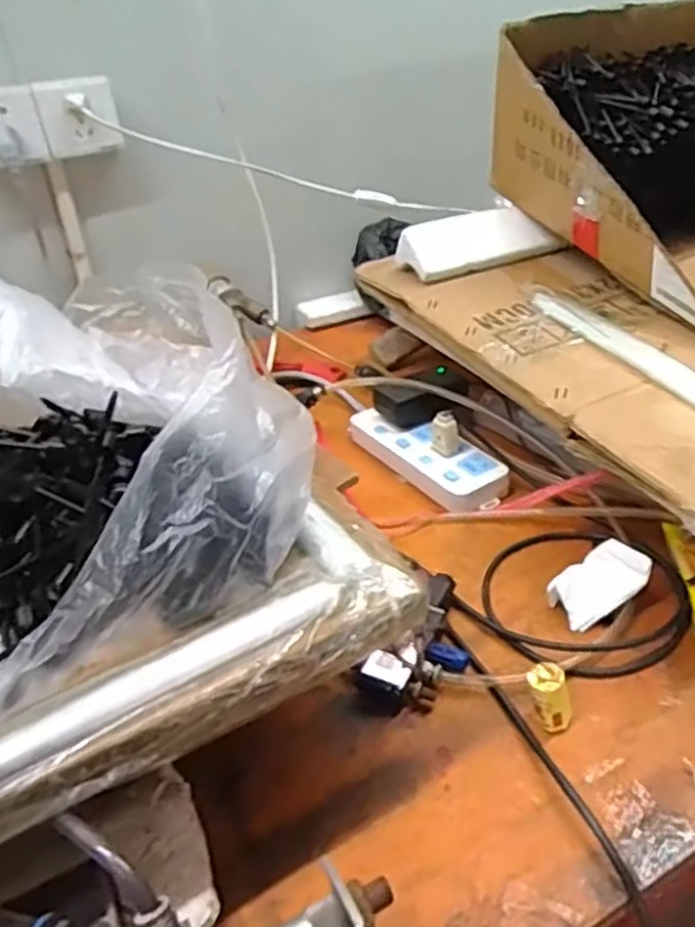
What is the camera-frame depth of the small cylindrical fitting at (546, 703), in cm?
50.5
